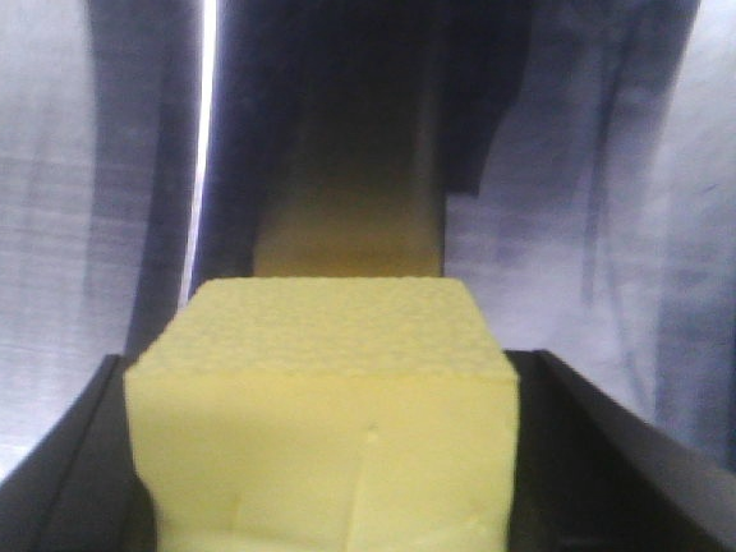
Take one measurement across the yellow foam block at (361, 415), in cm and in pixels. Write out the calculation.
Real span ≈ 4.6 cm
Endpoints: (129, 415), (516, 415)
Apparent span = 516 - 129 = 387 px
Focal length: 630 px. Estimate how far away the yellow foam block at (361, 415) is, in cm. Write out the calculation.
Distance = focal length * real span / apparent span = 630 * 4.6 / 387 = 7.5 cm
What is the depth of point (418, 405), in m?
0.07
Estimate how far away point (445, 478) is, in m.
0.08
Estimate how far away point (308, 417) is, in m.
0.07
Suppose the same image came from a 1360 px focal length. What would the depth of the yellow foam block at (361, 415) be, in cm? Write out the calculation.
Distance = focal length * real span / apparent span = 1360 * 4.6 / 387 = 16.2 cm
